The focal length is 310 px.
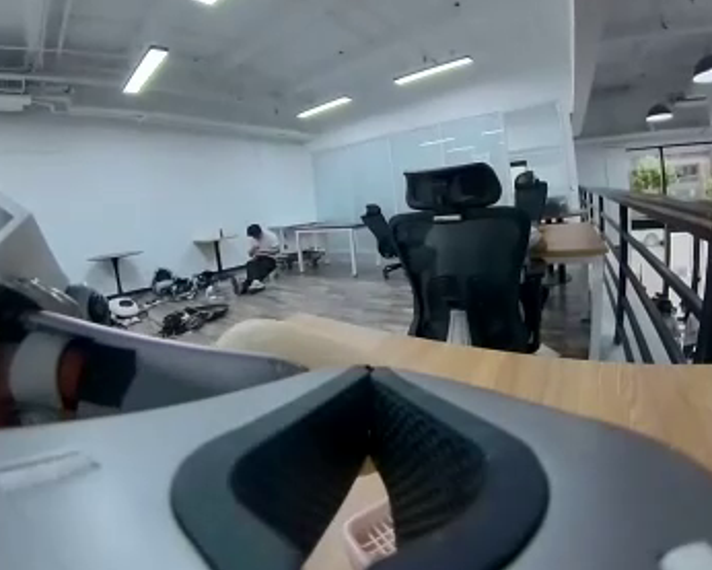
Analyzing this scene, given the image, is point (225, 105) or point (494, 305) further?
point (225, 105)

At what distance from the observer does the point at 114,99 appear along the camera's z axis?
3.255m

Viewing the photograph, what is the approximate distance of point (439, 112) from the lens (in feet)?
15.130

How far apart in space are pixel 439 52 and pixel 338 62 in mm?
1779

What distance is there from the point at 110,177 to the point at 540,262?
17.931 feet

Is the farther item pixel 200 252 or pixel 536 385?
pixel 200 252

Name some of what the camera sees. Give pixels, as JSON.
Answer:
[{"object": "pink slotted soap dish", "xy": [369, 536]}]

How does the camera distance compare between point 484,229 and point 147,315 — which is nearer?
point 484,229

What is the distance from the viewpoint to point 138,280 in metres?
4.438

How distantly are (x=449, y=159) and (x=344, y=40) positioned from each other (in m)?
2.582

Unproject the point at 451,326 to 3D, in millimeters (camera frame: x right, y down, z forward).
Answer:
(345, 157, 1115)

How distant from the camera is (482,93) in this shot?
13.555 ft

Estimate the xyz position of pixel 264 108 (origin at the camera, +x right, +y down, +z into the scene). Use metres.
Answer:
(-1.785, -3.251, 5.101)

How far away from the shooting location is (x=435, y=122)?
4702mm

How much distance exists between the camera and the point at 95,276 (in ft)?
12.716

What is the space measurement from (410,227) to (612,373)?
78.7 centimetres

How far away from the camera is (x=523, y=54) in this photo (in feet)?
12.124

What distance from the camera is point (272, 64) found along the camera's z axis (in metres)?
4.316
